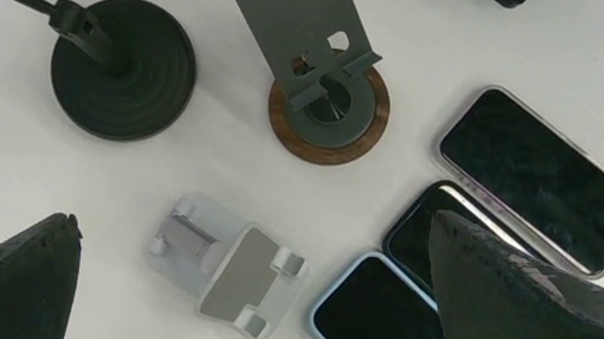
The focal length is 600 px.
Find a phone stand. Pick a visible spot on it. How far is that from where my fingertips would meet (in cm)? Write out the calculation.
Where the fingertips would meet: pixel (251, 224), depth ≈ 14.9 cm
Phone stand: pixel (321, 9), depth ≈ 37.9 cm
Forward = object depth − fingertip depth = 37.9 − 14.9 = 23.0 cm
Right of the fingertips ≈ 4.1 cm
Down from the fingertips ≈ -10.7 cm
Distance = √(forward² + right² + down²) = √(23.0² + 4.1² + (-10.7)²) = 25.7 cm
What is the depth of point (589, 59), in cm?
46.7
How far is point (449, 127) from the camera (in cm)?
46.2
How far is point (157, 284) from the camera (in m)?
0.45
